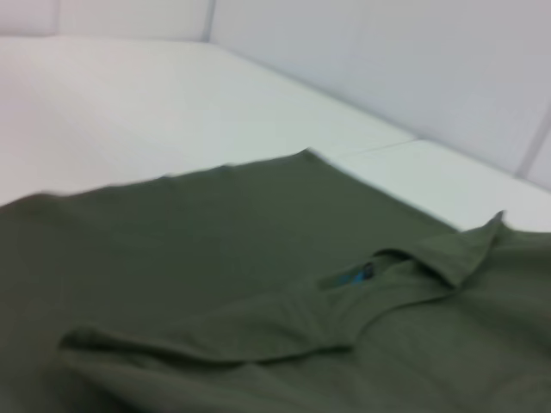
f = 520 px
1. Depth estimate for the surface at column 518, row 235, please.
The z-distance from the camera to the surface at column 518, row 235 is 0.613 m.
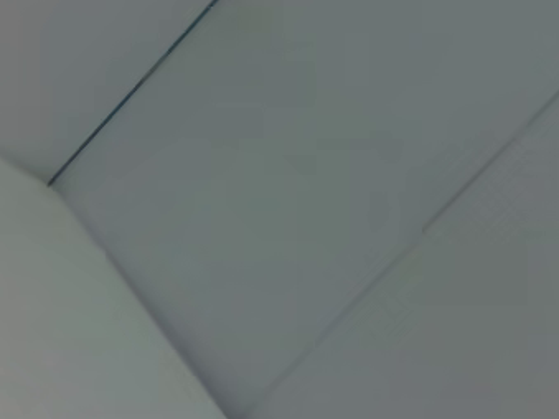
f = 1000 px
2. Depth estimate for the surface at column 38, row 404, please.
The z-distance from the camera to the surface at column 38, row 404 is 0.609 m.
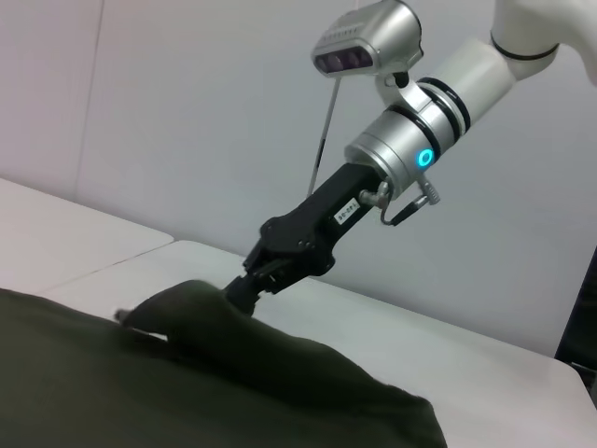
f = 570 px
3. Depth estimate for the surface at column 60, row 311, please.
The z-distance from the camera to the surface at column 60, row 311 is 0.541 m.
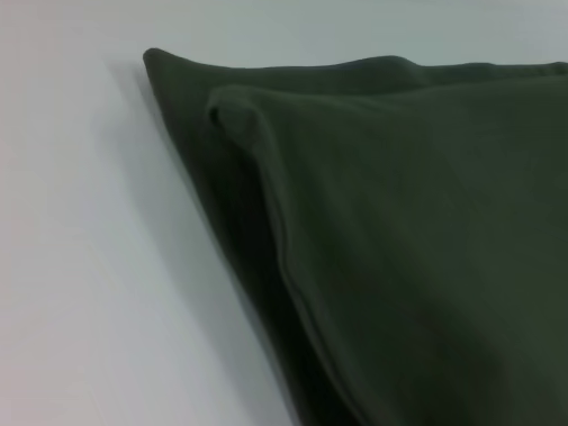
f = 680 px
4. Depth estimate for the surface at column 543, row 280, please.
The z-distance from the camera to the surface at column 543, row 280 is 0.285 m.
